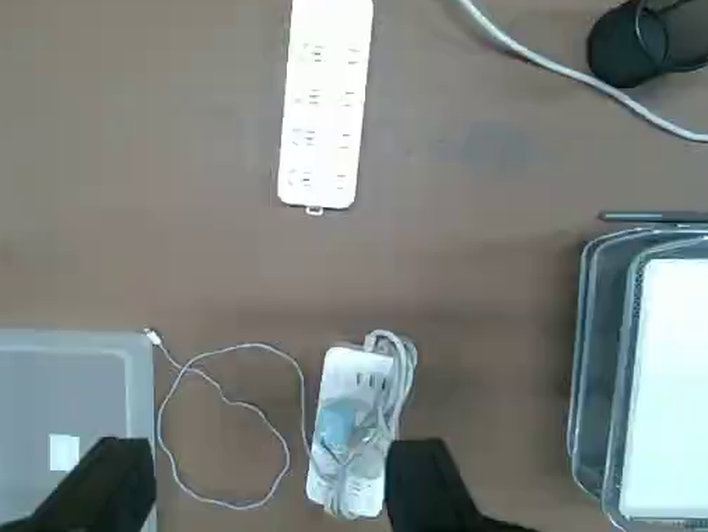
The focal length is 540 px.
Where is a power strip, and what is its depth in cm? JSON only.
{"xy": [329, 35], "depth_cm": 53.7}
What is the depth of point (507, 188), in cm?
57.7
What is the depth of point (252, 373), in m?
0.615
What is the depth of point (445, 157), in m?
0.573
